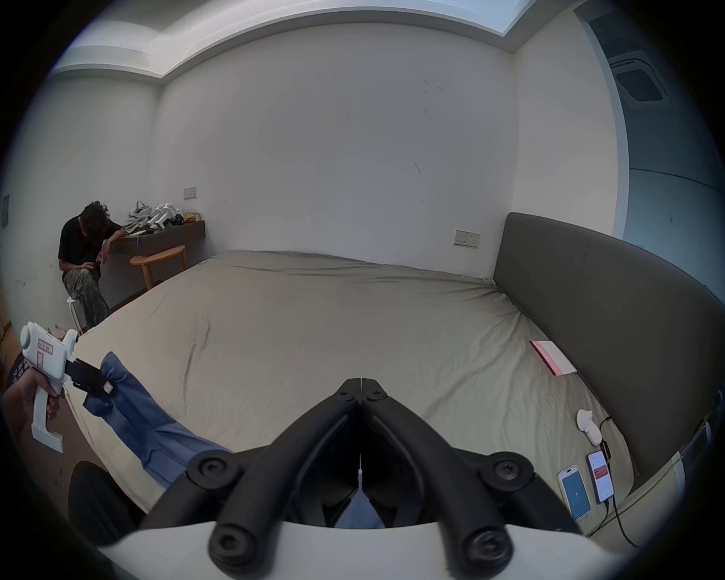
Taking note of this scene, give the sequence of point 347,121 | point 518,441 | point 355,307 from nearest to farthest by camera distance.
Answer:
point 518,441
point 355,307
point 347,121

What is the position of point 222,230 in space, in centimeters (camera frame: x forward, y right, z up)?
(143.2, -111.3, 48.0)

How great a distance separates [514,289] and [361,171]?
1159 millimetres

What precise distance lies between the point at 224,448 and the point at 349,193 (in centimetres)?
135.1

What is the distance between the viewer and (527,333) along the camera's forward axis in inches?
29.62

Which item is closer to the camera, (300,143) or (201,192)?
(300,143)

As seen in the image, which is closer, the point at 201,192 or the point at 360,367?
the point at 360,367

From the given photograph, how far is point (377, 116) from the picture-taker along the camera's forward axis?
3.410ft

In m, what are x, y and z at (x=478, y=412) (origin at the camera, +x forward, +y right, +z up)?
(0.424, 0.286, -0.301)

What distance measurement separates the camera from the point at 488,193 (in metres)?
1.15

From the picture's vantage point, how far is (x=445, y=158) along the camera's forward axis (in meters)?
1.11

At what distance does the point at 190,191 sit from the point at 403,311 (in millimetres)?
1944

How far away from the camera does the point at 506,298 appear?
1.09 metres

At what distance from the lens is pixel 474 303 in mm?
993

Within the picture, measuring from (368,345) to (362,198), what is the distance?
3.182 ft

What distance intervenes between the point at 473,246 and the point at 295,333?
1.23m

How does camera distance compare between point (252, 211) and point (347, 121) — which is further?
point (252, 211)

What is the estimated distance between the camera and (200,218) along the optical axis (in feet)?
4.59

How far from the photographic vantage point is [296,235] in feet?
4.59

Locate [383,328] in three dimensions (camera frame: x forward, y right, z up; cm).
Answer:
(74.0, 7.4, -13.3)

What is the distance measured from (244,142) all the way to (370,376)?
167.4 centimetres

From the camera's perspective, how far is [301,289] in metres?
0.97

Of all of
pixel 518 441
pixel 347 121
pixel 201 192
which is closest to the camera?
pixel 518 441
